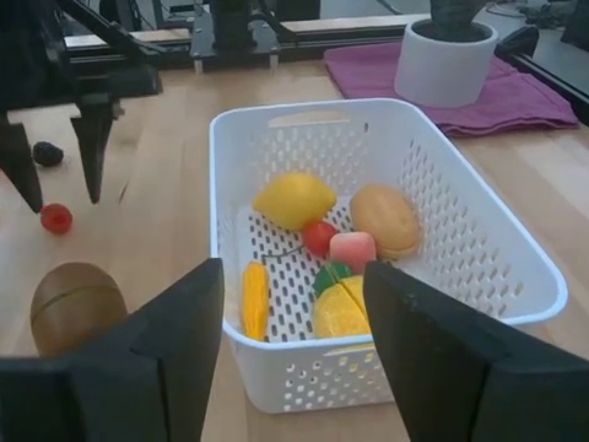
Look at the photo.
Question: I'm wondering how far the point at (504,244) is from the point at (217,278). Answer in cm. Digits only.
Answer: 17.7

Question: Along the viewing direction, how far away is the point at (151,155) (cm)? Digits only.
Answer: 39.9

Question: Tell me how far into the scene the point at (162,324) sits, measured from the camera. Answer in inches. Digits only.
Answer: 2.7

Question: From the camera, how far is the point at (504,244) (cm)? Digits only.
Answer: 21.6

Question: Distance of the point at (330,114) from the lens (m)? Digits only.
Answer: 0.303

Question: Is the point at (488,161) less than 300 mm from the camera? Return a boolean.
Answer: False

